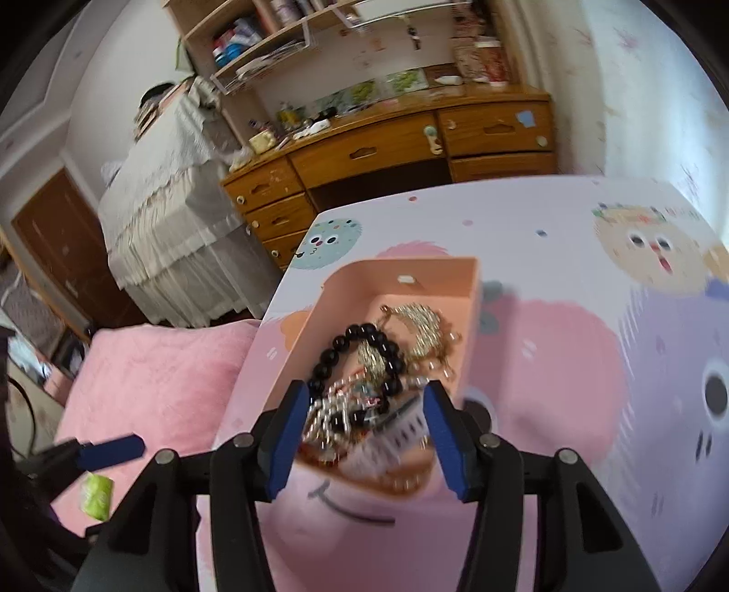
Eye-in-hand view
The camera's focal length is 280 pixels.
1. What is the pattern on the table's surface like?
It has colourful cartoon creatures with faces on a pale background.
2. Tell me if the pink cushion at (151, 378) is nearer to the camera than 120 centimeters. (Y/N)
Y
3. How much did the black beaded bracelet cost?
The photo can't tell us its price.
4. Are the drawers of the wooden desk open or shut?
They look shut.
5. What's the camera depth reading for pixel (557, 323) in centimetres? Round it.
The distance between the lens and pixel (557, 323) is 19 centimeters.
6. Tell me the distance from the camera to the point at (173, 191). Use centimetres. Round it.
The camera sees the point at (173, 191) at a depth of 94 centimeters.
